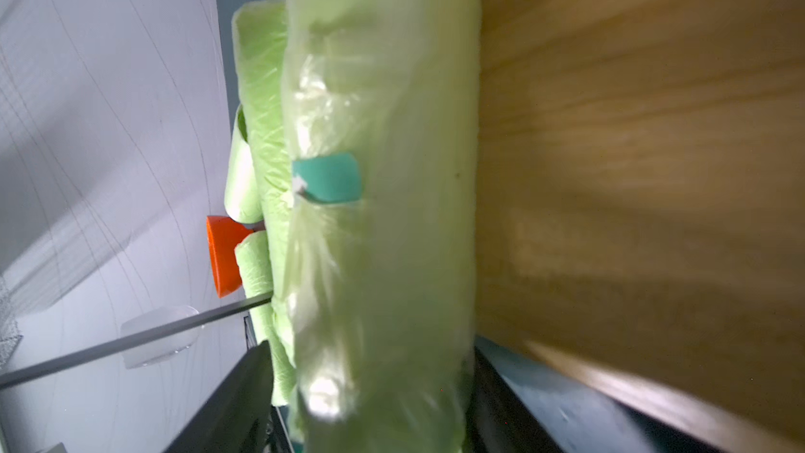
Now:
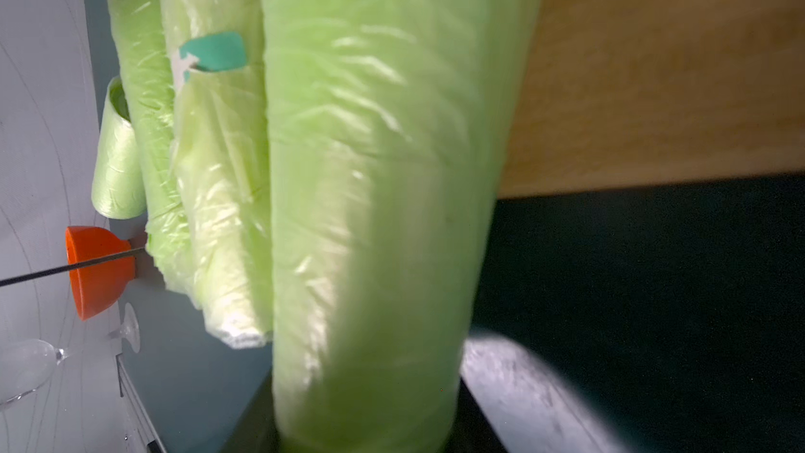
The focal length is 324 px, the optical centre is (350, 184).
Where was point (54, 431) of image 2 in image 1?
[202, 369]
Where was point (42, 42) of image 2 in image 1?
[187, 49]
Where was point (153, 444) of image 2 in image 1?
[272, 408]
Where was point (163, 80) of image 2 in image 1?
[291, 157]
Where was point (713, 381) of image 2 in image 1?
out of view
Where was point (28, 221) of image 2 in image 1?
[180, 202]
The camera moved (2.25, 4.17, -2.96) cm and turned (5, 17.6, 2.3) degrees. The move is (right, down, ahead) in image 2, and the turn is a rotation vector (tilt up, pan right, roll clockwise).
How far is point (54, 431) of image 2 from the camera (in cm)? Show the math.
Same point in image 1: (202, 369)
Lens distortion: small, but non-square pixels can throw off triangulation
Depth by eye ≈ 56.6 cm
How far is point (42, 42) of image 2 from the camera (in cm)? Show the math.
Same point in image 1: (187, 49)
Lens distortion: small, but non-square pixels can throw off triangulation
Depth by eye ≈ 47.2 cm
